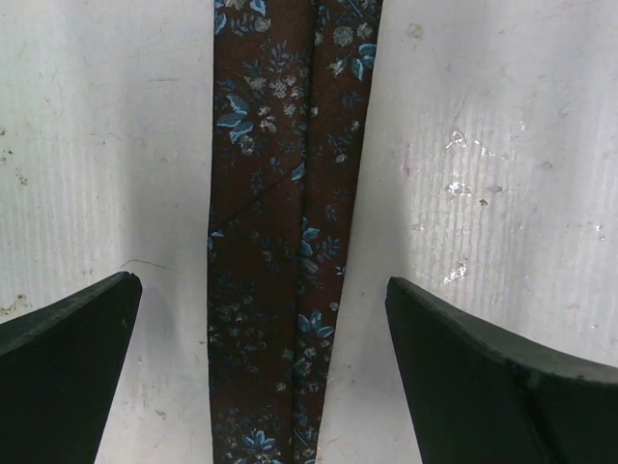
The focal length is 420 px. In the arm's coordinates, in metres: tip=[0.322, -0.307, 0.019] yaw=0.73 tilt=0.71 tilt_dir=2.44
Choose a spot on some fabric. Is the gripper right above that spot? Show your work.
Fabric: pixel (295, 45)
Where the gripper would land: (260, 284)
Gap right in the image ≈ 0.012 m
Gap up in the image ≈ 0.079 m
Image right, in the arm's axes = (cos(yaw), sin(yaw)) = (cos(0.73), sin(0.73)) = (0.745, 0.667)
Image up, in the arm's axes = (-sin(yaw), cos(yaw)) = (-0.667, 0.745)
Move = gap right × image right + gap up × image up = 0.012 × (0.745, 0.667) + 0.079 × (-0.667, 0.745) = (-0.044, 0.067) m
New position = tip + move = (0.322, -0.307) + (-0.044, 0.067) = (0.278, -0.240) m
Distance to move = √((-0.044)² + 0.067²) = 0.080 m
Lined up (within 0.02 m)? 0.080 ≥ 0.02, so no
